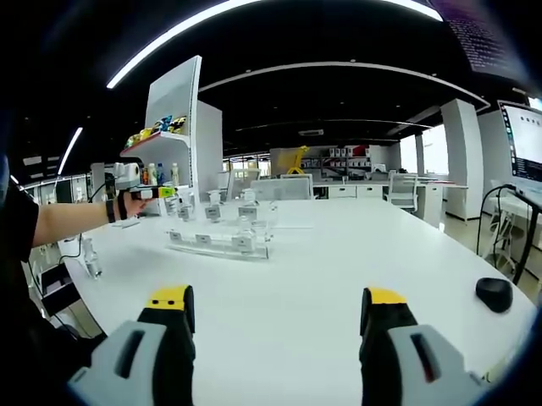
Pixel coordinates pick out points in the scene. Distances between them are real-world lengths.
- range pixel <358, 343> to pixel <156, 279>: 38 centimetres
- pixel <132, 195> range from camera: 36 centimetres
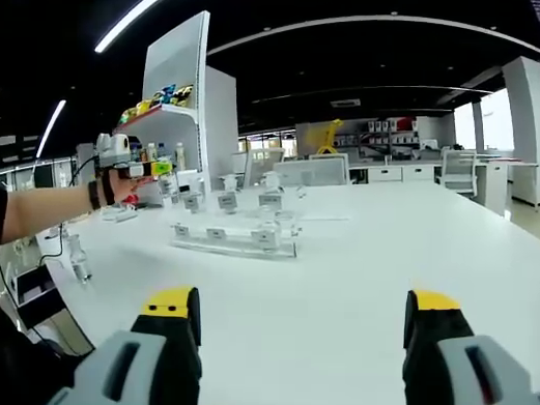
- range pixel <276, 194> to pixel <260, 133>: 552 centimetres
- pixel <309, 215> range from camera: 67 centimetres
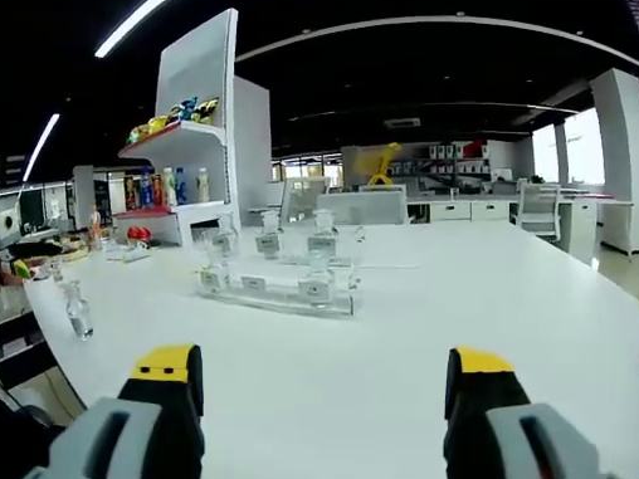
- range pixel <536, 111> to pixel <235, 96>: 596 centimetres
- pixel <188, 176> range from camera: 131 centimetres
